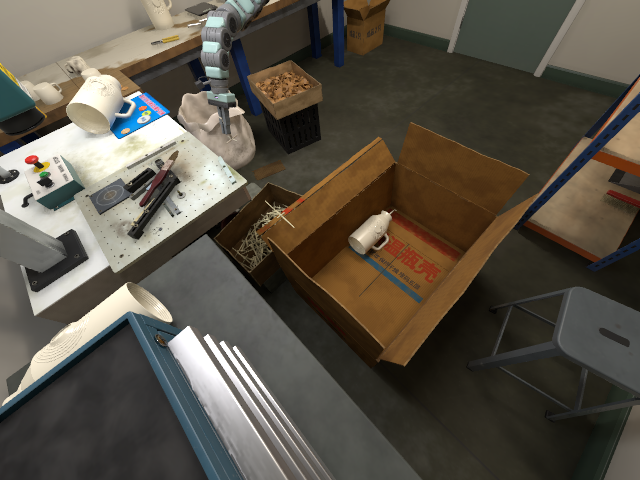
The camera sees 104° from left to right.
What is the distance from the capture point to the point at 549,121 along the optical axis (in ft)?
6.278

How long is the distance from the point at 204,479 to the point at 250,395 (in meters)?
0.112

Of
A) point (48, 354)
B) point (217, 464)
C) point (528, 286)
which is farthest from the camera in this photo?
point (528, 286)

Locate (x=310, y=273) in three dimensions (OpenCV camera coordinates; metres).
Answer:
(-0.052, 0.184, 1.374)

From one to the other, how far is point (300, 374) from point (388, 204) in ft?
4.220

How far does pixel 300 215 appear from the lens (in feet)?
3.732

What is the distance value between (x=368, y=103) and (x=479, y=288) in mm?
1814

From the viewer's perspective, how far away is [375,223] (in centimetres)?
141.3

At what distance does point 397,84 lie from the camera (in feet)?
7.818

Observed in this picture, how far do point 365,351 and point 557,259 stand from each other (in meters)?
1.223

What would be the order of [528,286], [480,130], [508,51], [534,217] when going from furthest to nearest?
[508,51] > [480,130] > [534,217] > [528,286]

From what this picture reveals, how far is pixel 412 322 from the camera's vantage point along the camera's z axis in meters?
0.896

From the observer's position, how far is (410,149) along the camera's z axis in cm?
126.0

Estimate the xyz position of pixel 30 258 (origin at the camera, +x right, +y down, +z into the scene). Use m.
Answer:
(-0.738, 0.047, 0.638)

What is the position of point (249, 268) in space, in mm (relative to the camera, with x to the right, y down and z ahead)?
(-357, 144, 1266)

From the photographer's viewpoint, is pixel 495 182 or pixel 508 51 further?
pixel 508 51

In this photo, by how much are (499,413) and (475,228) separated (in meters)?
0.803

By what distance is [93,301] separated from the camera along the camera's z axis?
72.0 centimetres

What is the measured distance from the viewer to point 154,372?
0.287 metres

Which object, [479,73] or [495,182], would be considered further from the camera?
[479,73]

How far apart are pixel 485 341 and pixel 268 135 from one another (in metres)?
2.086

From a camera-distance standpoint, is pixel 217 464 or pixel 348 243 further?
pixel 348 243

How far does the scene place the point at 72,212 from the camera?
0.813 m
